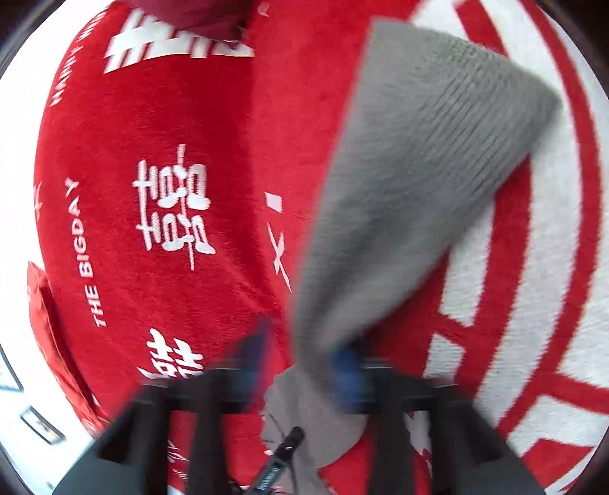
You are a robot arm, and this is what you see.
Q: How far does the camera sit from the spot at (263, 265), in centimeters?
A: 34.0cm.
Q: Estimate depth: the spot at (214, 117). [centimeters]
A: 27.0cm.
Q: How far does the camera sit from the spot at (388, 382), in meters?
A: 0.074m.
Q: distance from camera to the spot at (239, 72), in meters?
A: 0.251m.
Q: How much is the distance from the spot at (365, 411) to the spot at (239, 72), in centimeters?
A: 39.1cm.
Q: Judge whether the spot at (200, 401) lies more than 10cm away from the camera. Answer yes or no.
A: No.
